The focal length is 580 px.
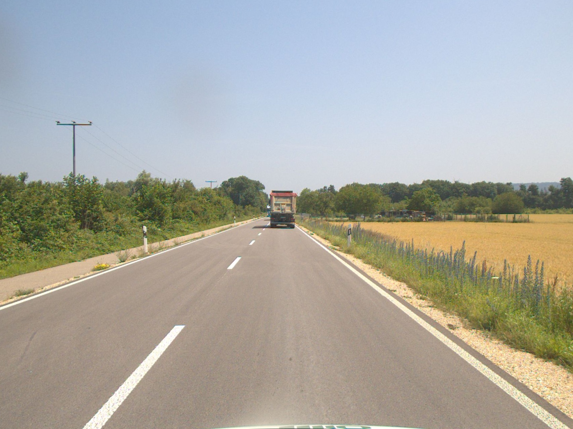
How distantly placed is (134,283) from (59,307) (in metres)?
3.03

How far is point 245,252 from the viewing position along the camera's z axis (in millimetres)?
21958

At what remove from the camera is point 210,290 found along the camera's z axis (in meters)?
11.3

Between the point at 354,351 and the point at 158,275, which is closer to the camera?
the point at 354,351

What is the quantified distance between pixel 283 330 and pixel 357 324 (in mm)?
1130

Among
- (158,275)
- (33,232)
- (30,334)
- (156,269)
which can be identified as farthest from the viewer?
(33,232)

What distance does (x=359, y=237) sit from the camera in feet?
94.3

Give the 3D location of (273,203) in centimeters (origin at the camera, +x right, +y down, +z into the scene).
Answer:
(-127, -98, 5632)

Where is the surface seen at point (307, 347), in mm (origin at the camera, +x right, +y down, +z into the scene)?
(237, 1464, 6673)

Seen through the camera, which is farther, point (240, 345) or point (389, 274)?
point (389, 274)

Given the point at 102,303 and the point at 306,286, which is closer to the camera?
the point at 102,303

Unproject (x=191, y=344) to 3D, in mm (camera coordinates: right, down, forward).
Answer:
(-1105, 1451, 6772)

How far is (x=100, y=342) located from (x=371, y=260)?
12697 mm

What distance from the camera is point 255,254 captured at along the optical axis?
21.2 m

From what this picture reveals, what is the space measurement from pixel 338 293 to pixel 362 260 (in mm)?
8238

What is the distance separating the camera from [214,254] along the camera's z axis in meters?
21.4

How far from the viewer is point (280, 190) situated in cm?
6627

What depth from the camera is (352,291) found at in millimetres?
11486

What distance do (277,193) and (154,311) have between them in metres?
47.9

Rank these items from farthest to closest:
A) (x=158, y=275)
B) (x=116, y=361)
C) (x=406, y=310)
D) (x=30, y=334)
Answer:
(x=158, y=275) → (x=406, y=310) → (x=30, y=334) → (x=116, y=361)

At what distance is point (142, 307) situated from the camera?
31.6 ft

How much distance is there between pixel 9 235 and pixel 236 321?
51.9 feet

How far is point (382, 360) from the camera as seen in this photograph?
6.12 m
